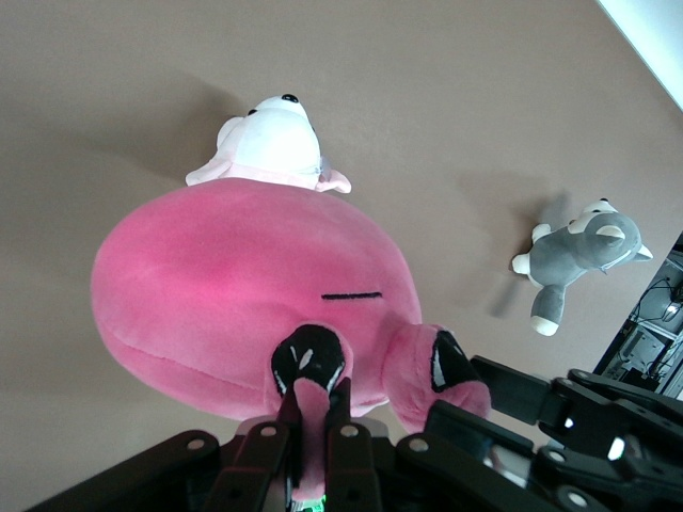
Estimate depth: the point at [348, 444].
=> Depth: 11.2 centimeters.
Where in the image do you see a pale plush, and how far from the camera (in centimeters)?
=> [272, 143], 37.5 centimeters
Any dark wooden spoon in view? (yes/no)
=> no
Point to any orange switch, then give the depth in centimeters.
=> I can't tell, because I don't see any orange switch.
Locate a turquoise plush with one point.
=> This photo doesn't show any turquoise plush.
